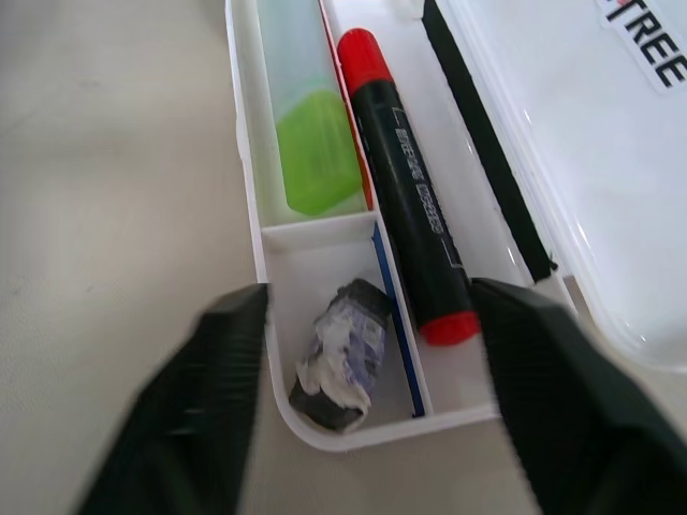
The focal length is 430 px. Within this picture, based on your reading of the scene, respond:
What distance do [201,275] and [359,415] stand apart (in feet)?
0.237

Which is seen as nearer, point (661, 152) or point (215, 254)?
point (661, 152)

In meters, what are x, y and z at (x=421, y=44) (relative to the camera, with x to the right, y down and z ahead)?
(0.036, -0.092, 0.181)

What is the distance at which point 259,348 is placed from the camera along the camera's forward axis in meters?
0.095

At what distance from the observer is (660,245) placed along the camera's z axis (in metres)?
0.105

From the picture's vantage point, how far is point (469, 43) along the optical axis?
15.5 cm

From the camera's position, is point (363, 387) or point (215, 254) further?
point (215, 254)

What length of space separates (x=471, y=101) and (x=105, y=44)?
0.526 feet

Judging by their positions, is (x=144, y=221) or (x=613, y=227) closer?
(x=613, y=227)

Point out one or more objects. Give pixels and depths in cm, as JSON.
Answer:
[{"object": "red marker", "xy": [408, 235], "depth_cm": 12.5}]

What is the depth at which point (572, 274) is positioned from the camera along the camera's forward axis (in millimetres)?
119

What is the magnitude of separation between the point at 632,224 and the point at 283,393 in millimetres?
102

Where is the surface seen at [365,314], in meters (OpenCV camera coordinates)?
(0.007, 0.015, 0.112)

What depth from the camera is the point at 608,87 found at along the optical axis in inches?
4.51

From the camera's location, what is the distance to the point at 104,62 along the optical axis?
0.182 m

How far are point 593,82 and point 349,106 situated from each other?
7.3 cm

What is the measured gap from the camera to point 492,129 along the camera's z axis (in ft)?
0.474

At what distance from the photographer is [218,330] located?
0.079 m
